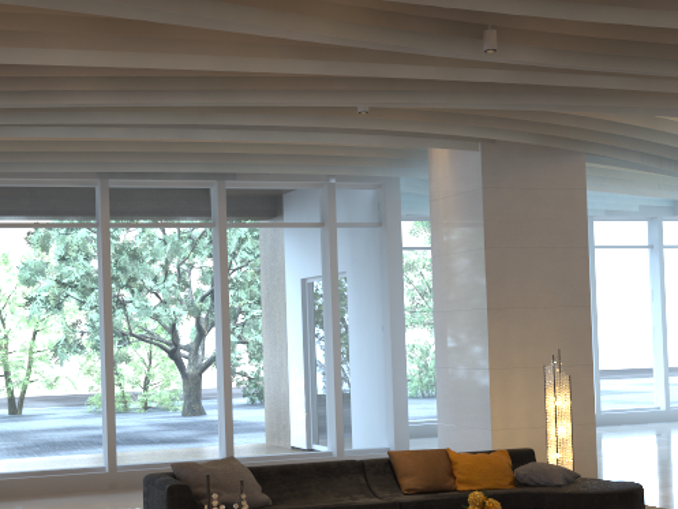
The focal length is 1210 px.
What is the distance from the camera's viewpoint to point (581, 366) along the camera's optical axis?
12905 millimetres

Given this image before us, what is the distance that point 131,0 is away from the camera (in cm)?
666

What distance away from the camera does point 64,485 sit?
1321 centimetres

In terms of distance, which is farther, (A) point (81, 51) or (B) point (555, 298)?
(B) point (555, 298)

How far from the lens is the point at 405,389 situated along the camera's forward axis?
583 inches

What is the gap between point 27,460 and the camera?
1330 centimetres

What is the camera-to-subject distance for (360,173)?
14.1 metres

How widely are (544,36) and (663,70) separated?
115 centimetres

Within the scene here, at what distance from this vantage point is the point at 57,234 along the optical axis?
13614 mm

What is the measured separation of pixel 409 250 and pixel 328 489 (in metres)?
9.82

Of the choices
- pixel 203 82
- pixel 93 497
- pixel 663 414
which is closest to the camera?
pixel 203 82

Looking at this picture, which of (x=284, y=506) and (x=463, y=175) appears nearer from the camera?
(x=284, y=506)

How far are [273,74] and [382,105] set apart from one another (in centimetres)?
104

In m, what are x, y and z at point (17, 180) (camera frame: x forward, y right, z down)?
(13.42, -3.60, -0.82)

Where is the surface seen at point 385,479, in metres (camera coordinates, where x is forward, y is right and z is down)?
(10.19, 0.39, 1.91)

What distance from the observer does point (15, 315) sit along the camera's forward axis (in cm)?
1337

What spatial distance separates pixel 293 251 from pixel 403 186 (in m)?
2.07

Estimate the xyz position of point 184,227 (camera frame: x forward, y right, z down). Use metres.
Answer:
(14.12, -1.81, -0.32)

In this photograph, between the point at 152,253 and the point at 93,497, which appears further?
the point at 152,253

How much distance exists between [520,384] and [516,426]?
1.44ft

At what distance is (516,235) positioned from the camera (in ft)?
41.8

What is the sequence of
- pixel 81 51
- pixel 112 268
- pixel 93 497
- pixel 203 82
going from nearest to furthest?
1. pixel 81 51
2. pixel 203 82
3. pixel 93 497
4. pixel 112 268

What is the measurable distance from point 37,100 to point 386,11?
120 inches
